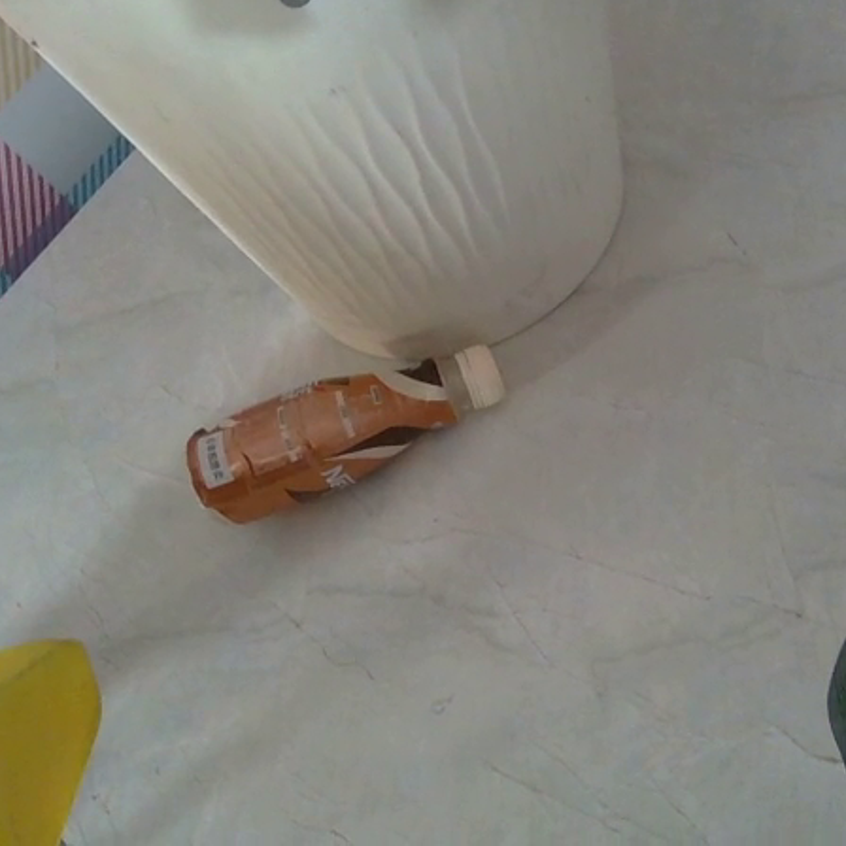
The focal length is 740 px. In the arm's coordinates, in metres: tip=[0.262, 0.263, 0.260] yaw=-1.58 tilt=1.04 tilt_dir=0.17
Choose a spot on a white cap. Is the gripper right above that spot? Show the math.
White cap: at (480, 376)
Where the gripper would land: (652, 795)
Offset right in the image ~ -0.055 m
Offset up in the image ~ 0.190 m
Image right, in the arm's axes = (cos(yaw), sin(yaw)) = (cos(-1.58), sin(-1.58)) = (-0.009, -1.000)
Image up, in the arm's axes = (-sin(yaw), cos(yaw)) = (1.000, -0.009)
Move = offset right * image right + offset up * image up = -0.055 * (-0.009, -1.000) + 0.190 * (1.000, -0.009) = (0.190, 0.053) m
Target = tip + move = (0.262, 0.263) + (0.190, 0.053) = (0.452, 0.316) m
Distance to move = sqrt(0.190**2 + 0.053**2) = 0.197 m
Lined up (within 0.02 m)? 0.197 >= 0.02, so no
